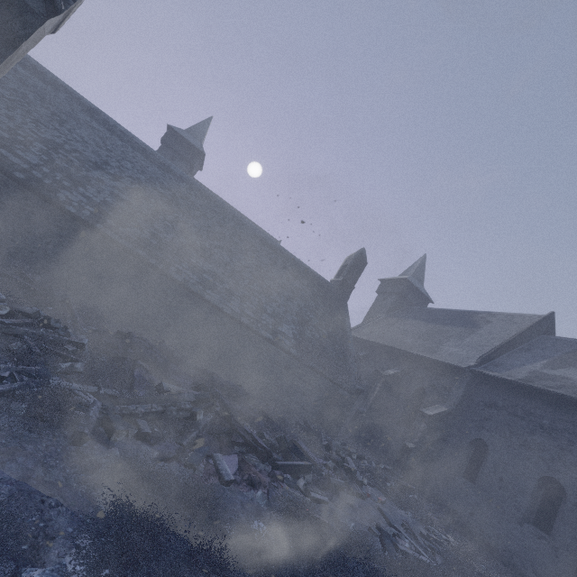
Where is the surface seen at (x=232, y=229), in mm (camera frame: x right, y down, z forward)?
(-3644, -3819, 18656)

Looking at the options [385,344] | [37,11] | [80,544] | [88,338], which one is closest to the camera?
[80,544]

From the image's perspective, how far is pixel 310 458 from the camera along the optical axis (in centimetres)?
900

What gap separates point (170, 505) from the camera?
3.71 m

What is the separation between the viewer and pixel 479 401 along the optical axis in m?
14.8

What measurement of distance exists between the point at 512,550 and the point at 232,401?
11.9 m

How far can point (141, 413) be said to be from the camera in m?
5.45

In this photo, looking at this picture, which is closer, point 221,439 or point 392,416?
point 221,439

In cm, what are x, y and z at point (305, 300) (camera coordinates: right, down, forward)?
(108, 79, 1866)

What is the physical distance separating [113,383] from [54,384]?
1325mm

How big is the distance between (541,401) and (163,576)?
52.2ft

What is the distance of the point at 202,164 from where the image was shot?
106 feet

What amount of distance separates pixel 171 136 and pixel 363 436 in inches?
1246

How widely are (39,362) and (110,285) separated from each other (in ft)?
25.1

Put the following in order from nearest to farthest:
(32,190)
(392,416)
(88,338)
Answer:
1. (88,338)
2. (32,190)
3. (392,416)

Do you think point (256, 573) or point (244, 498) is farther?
point (244, 498)

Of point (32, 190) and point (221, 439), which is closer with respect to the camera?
point (221, 439)

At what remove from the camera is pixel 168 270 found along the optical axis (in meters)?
12.9

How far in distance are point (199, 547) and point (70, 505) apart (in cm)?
153

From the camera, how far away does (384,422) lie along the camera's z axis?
722 inches

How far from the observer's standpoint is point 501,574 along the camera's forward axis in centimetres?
960

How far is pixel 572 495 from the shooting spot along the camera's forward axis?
33.9 feet

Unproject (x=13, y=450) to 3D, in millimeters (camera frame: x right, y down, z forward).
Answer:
(-3313, 1947, 3471)
